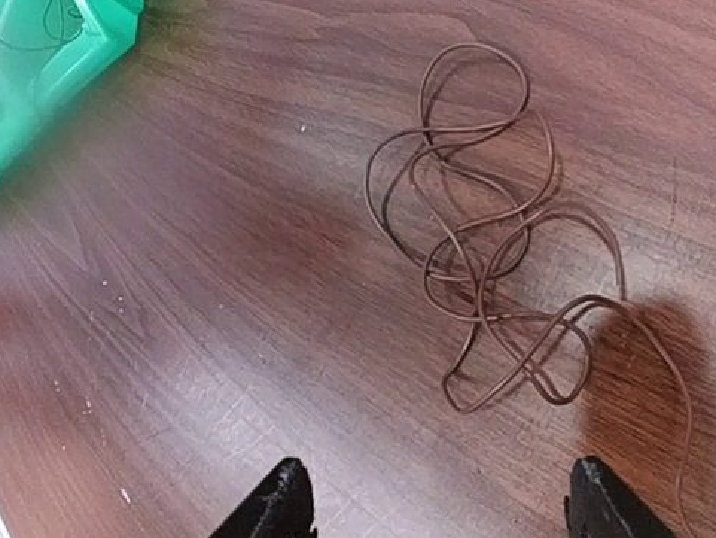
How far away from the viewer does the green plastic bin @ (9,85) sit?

29 cm

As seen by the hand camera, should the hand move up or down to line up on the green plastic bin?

up

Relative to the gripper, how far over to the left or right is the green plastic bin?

33 cm to the left

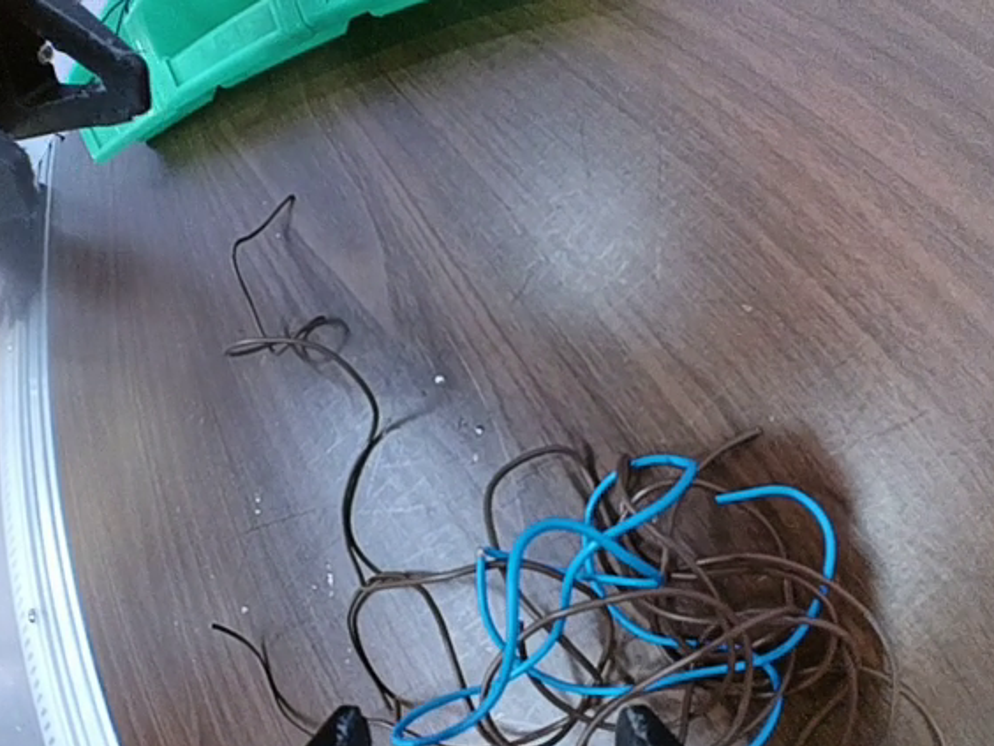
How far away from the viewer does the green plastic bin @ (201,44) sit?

24 cm

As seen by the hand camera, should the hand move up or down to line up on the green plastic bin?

up

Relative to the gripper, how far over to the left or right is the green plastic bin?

15 cm to the left

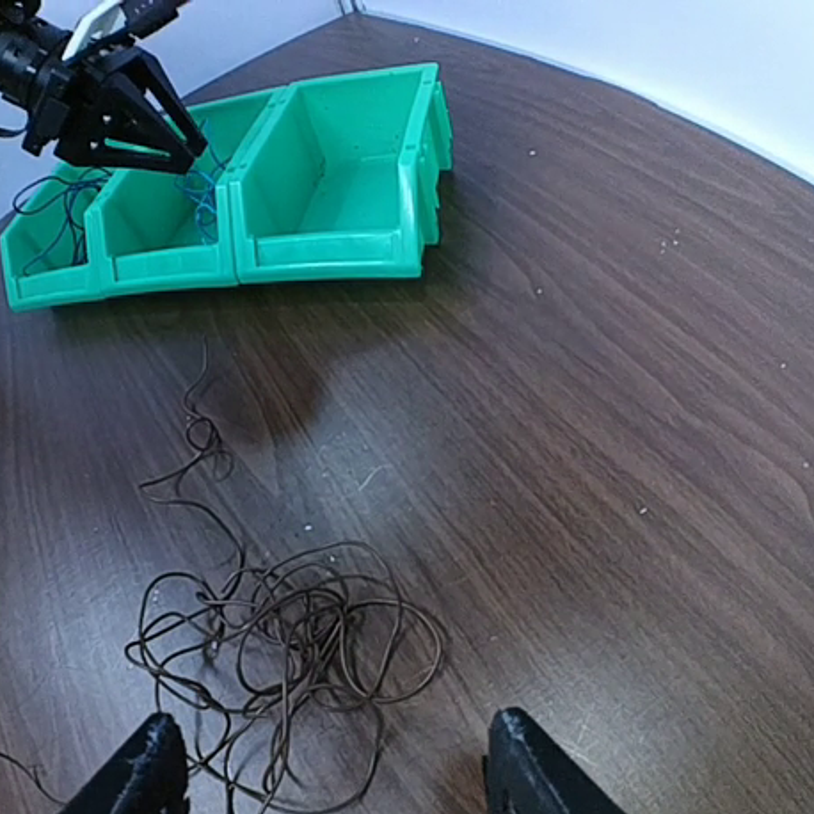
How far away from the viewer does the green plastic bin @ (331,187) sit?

46 cm

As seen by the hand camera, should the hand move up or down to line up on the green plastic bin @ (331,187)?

up

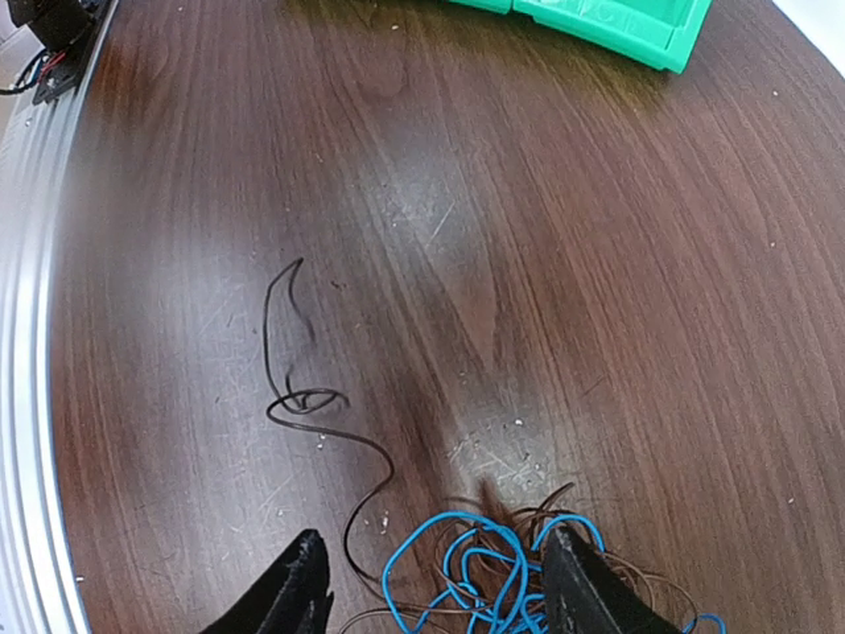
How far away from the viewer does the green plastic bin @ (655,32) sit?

22 cm

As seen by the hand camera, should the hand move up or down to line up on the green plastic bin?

up

